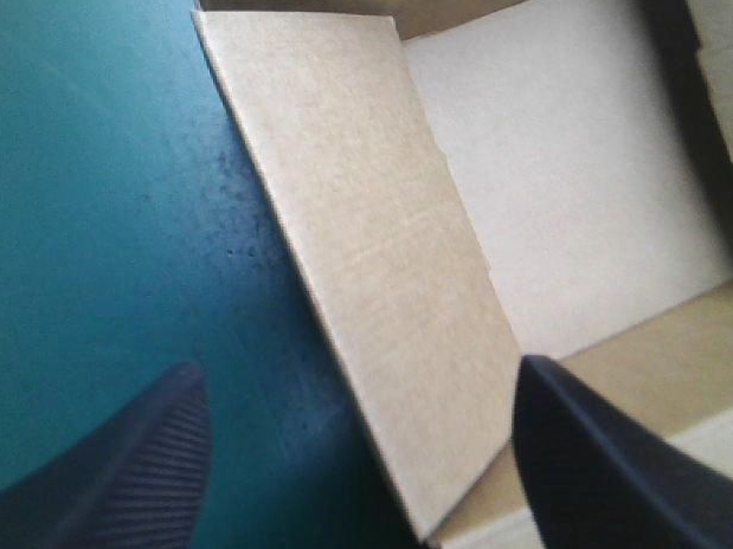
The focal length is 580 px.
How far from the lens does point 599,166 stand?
294 mm

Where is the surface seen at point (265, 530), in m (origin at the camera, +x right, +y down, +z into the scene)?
(-0.045, 0.115, 0.270)

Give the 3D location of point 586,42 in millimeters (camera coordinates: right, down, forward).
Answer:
(110, -116, 291)

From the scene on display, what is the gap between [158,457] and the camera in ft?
0.306

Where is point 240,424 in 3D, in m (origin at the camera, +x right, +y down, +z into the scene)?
(-0.057, 0.067, 0.267)

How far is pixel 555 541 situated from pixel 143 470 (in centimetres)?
6.8

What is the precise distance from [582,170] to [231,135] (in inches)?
6.75

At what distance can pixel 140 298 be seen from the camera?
0.848ft

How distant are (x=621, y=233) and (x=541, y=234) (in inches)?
1.65

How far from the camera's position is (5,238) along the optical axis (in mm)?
249

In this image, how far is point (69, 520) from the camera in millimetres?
67

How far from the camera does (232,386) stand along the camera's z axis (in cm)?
26.6

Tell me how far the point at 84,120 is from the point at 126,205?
0.041 m

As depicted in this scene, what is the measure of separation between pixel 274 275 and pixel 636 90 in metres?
0.203

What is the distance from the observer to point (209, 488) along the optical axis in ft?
0.872

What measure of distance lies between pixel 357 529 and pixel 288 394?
7.0 cm

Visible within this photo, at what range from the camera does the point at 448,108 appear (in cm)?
28.0

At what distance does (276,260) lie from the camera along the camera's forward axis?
269 mm
